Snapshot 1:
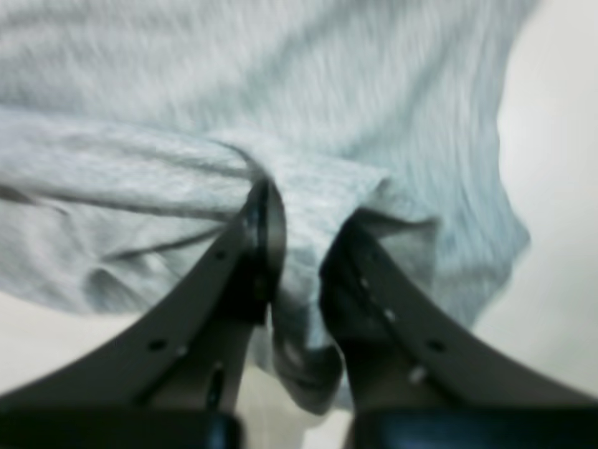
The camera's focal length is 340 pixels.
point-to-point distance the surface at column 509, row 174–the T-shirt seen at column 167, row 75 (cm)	18
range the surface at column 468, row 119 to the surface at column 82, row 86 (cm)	17
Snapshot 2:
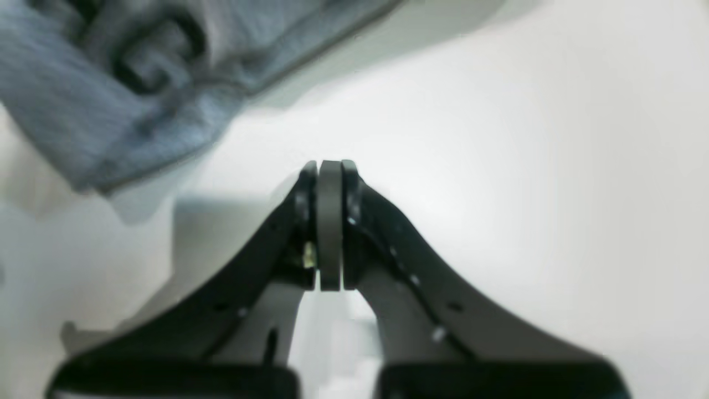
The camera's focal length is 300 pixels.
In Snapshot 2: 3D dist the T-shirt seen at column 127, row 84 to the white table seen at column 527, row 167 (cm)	18
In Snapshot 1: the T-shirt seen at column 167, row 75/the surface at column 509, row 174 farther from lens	surface at column 509, row 174
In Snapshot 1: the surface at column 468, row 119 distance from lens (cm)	16
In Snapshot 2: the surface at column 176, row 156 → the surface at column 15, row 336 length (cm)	12
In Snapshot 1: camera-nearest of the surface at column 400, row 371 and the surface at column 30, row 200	surface at column 400, row 371
